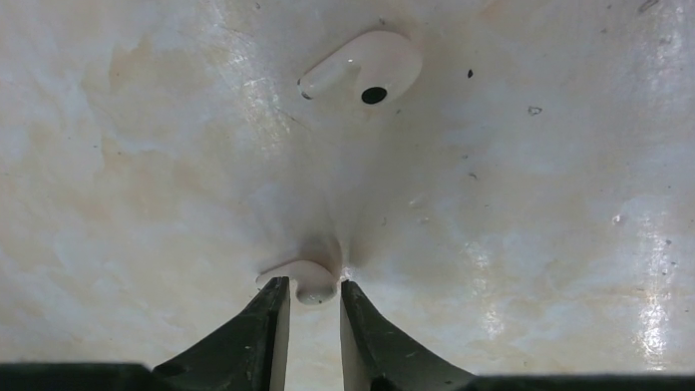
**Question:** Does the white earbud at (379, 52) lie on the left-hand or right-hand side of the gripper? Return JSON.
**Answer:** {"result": "right"}

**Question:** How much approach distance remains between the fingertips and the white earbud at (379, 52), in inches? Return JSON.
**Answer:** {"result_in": 0.6}

